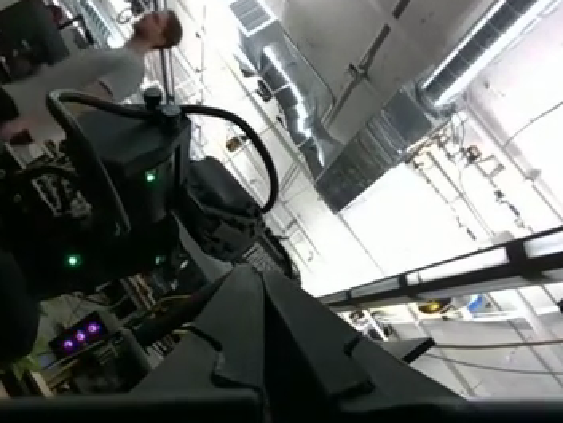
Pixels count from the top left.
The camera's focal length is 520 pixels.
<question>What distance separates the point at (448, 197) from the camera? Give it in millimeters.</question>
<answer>About 3097 millimeters</answer>
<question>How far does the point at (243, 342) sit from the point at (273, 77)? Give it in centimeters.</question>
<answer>About 358.2 centimeters</answer>
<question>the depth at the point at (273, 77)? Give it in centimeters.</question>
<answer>About 353.0 centimeters</answer>
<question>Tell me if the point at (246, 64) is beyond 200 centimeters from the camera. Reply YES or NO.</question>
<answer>YES</answer>
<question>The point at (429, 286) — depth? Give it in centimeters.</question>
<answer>About 322.4 centimeters</answer>
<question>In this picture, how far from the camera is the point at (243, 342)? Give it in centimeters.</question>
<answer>About 7.2 centimeters</answer>
